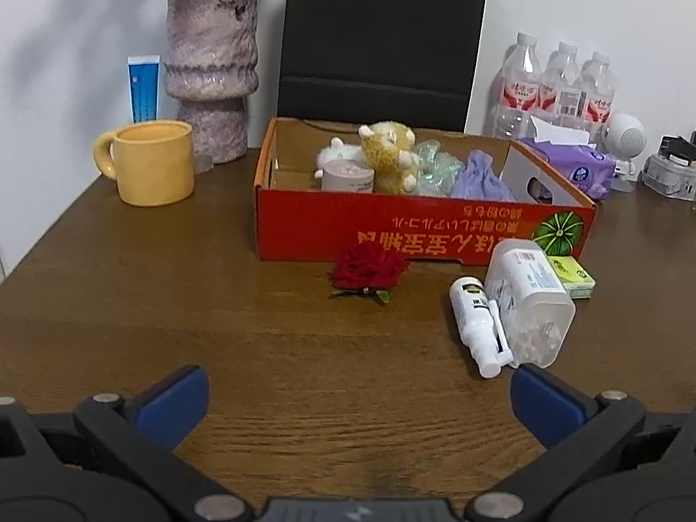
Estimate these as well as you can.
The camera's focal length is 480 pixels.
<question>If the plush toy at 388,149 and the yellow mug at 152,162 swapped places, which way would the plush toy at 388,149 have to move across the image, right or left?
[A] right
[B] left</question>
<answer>B</answer>
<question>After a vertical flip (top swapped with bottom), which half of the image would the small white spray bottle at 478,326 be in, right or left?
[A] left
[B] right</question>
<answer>B</answer>
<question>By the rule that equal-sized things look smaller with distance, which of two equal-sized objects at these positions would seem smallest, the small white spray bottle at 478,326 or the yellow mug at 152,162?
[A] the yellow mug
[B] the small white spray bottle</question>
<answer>A</answer>
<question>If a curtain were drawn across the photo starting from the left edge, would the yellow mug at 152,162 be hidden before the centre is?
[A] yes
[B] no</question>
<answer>A</answer>
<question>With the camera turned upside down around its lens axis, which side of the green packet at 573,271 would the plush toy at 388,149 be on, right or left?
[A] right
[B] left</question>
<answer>A</answer>
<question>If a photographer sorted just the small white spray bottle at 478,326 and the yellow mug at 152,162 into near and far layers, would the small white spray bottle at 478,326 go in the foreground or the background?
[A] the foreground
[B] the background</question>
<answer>A</answer>
